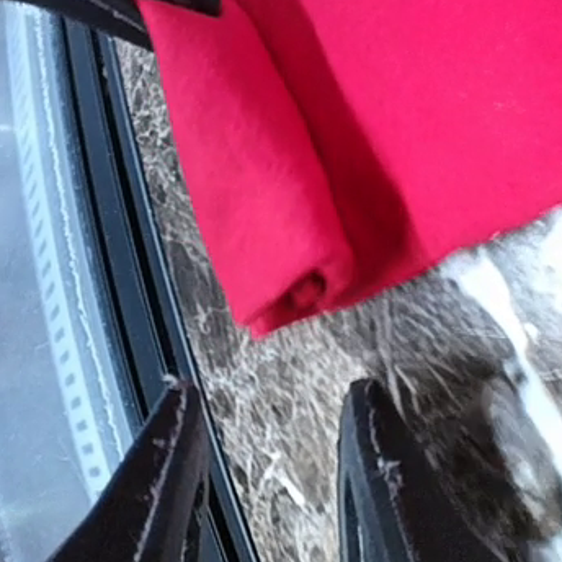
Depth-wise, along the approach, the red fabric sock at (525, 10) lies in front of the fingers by 0.031 m.
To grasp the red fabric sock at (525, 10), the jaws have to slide right.
